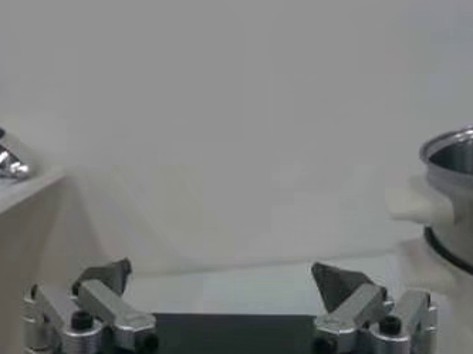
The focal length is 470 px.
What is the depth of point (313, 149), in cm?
72.3
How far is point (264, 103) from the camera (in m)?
0.72
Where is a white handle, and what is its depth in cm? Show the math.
Pixel: (419, 205)
Edges: (387, 201), (449, 201)
Apparent span = 449 - 387 = 62 px
Physical span ≈ 4.6 cm
Distance from the camera = focal length · physical span / apparent span = 470 · 4.6 / 62 = 34.9 cm
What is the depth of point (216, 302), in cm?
67.2
